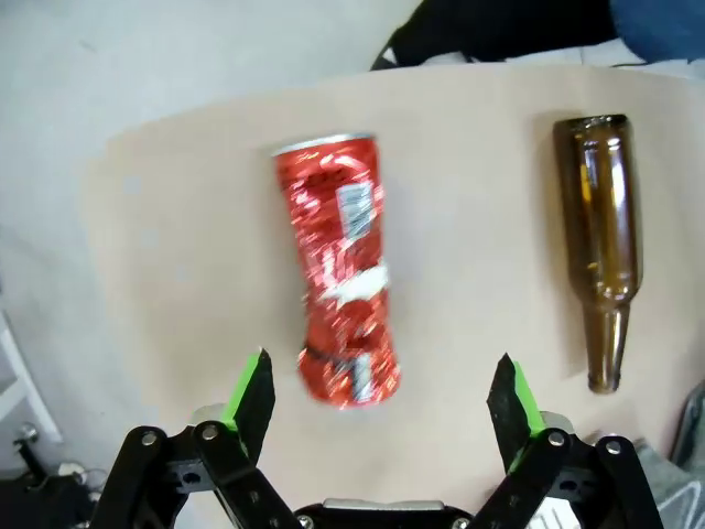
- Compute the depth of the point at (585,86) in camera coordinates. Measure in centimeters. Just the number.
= 23.3
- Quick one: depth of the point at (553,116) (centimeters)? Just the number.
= 23.3
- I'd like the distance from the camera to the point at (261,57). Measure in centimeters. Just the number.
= 94.5
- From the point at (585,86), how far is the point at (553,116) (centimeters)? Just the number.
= 4.3
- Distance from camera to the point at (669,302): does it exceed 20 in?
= Nope
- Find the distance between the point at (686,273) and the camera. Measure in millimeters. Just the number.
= 286
